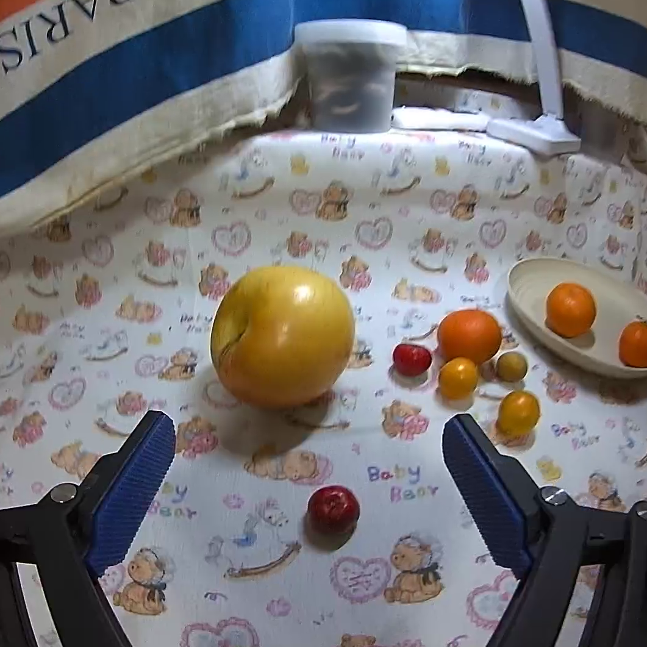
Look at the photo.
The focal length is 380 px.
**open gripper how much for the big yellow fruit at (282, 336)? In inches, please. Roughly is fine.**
about 3 in

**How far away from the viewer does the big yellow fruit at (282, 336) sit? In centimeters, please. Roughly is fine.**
about 19 cm

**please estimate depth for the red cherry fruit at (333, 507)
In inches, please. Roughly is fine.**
about 6 in

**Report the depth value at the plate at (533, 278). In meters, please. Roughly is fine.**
about 0.35 m

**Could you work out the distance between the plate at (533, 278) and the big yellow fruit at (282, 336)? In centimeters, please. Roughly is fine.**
about 30 cm

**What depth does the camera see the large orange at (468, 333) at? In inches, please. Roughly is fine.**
about 10 in

